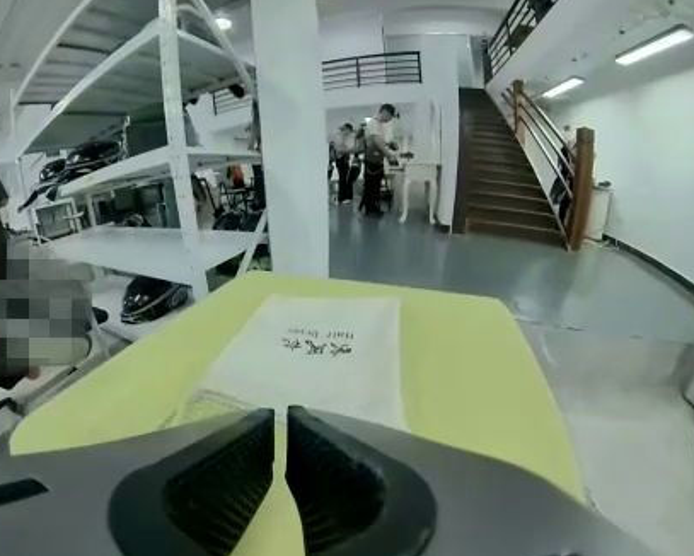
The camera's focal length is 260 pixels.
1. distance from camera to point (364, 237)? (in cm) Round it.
Somewhere near 274 cm.
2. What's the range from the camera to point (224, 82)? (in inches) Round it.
40 in or so.
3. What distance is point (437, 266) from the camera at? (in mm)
2051 mm, roughly.
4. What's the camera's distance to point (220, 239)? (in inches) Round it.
I'd say 46 in.
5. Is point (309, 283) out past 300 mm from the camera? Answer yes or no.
yes
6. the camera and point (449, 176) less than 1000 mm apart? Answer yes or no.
no
